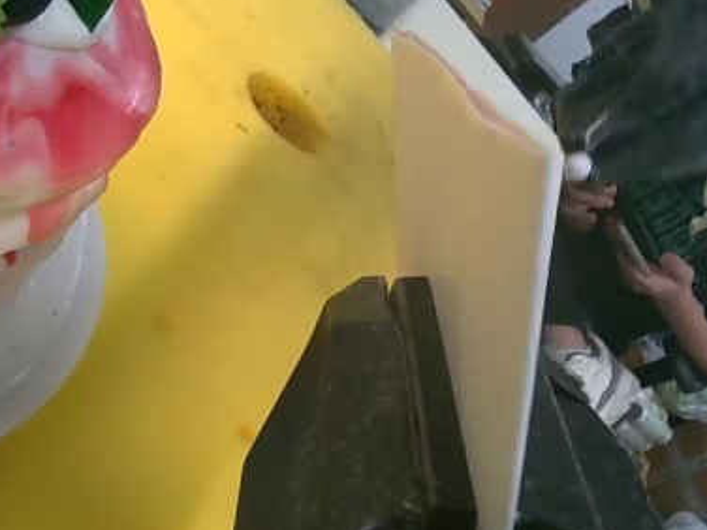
The distance between the lens and the spot at pixel [217, 123] is 24.9 cm.
The distance between the lens and the spot at pixel [8, 228] is 11.1 cm.
The distance between the lens and the spot at pixel [102, 467] is 15.4 cm.
The distance between the lens and the spot at pixel [333, 329] is 7.4 cm.
The distance between the lens and the spot at pixel [358, 156] is 31.9 cm.
The distance between the lens and the spot at pixel [14, 275] is 12.7 cm.
The spot at pixel [219, 40] lies at roughly 27.9 cm from the camera.
The segment joining the spot at pixel [8, 228] and the spot at pixel [14, 275] has a length of 2.0 cm.
